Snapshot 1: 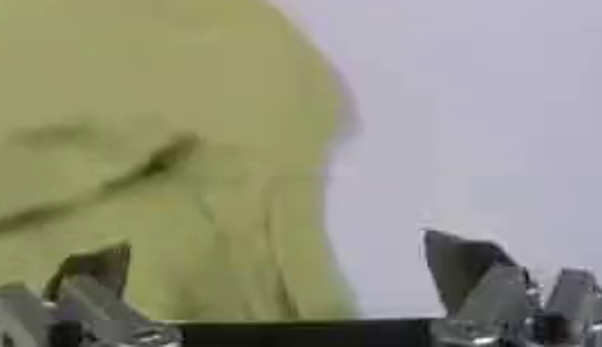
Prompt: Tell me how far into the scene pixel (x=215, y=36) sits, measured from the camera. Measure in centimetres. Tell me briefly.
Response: The camera sees pixel (x=215, y=36) at a depth of 38.3 cm.

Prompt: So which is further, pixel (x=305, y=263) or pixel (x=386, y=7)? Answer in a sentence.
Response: In this photo, of pixel (x=305, y=263) and pixel (x=386, y=7), the more distant one is pixel (x=386, y=7).

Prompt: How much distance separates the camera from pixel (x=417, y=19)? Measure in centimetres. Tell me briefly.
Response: The distance between the lens and pixel (x=417, y=19) is 43.3 cm.

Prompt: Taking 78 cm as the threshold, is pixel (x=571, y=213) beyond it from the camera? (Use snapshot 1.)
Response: No.

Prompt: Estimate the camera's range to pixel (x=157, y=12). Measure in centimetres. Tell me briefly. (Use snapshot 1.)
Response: Pixel (x=157, y=12) lies at roughly 39.6 cm from the camera.

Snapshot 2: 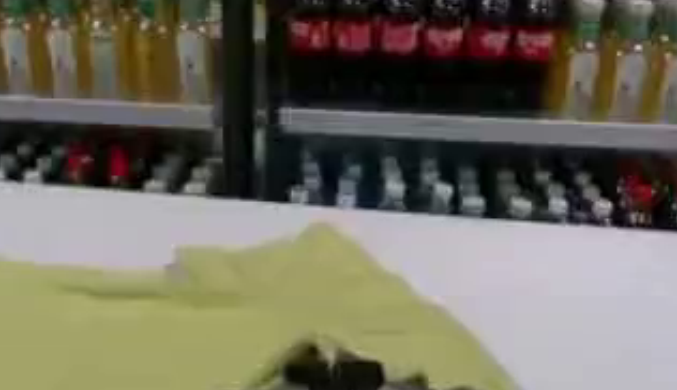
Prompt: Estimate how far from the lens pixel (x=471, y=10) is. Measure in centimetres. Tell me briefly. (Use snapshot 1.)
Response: Pixel (x=471, y=10) is at a depth of 45.4 cm.

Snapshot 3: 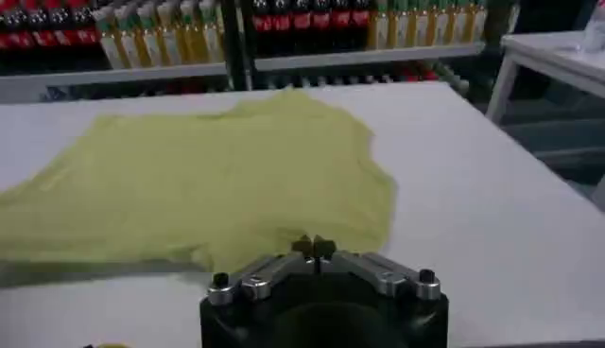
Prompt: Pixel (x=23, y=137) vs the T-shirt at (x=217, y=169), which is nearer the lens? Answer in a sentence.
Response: From the camera's viewpoint, the closer of pixel (x=23, y=137) and the T-shirt at (x=217, y=169) is the T-shirt at (x=217, y=169).

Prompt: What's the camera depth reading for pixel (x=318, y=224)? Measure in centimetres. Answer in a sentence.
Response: Seen from the camera, pixel (x=318, y=224) lies at a depth of 34.7 cm.

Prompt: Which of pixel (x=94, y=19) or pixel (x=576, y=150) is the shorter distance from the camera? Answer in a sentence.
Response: Of pixel (x=576, y=150) and pixel (x=94, y=19), the one nearer the lens is pixel (x=94, y=19).

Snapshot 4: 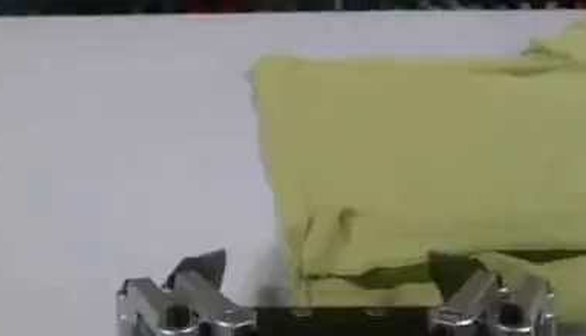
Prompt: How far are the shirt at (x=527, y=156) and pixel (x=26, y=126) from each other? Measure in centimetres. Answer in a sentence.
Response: A string stretched from the shirt at (x=527, y=156) to pixel (x=26, y=126) would measure 34.8 cm.

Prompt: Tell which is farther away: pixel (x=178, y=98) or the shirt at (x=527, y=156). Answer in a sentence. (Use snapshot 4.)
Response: Looking at pixel (x=178, y=98) and the shirt at (x=527, y=156), the one further back is pixel (x=178, y=98).

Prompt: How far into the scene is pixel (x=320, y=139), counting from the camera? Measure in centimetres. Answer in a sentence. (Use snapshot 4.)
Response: Relative to the camera, pixel (x=320, y=139) sits at a depth of 35.0 cm.

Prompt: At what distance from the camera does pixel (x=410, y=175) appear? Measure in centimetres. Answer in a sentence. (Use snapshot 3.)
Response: Seen from the camera, pixel (x=410, y=175) lies at a depth of 42.5 cm.

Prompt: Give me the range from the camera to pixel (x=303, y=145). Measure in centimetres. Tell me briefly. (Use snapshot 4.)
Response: The range from the camera to pixel (x=303, y=145) is 34.3 cm.

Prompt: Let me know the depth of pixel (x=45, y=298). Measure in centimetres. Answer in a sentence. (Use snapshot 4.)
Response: From the look of it, pixel (x=45, y=298) is 23.3 cm from the camera.

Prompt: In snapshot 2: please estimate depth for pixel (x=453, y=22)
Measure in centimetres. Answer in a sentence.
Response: From where the picture was taken, pixel (x=453, y=22) is about 110.9 cm away.

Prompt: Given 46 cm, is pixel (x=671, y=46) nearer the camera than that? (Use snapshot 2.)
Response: No.

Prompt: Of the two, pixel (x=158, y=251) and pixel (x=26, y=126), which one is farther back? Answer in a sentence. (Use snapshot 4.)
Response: Between pixel (x=158, y=251) and pixel (x=26, y=126), the more distant from the lens is pixel (x=26, y=126).

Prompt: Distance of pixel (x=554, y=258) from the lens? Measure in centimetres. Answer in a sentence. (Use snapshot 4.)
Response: From the look of it, pixel (x=554, y=258) is 26.6 cm from the camera.

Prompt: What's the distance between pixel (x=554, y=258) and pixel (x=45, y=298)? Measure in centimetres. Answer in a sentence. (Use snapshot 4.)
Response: Pixel (x=45, y=298) lies at a distance from pixel (x=554, y=258) of about 25.2 cm.

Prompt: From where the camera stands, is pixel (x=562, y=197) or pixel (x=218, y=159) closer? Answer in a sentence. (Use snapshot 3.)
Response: Pixel (x=562, y=197) and pixel (x=218, y=159) differ in depth, and the closer of them is pixel (x=562, y=197).

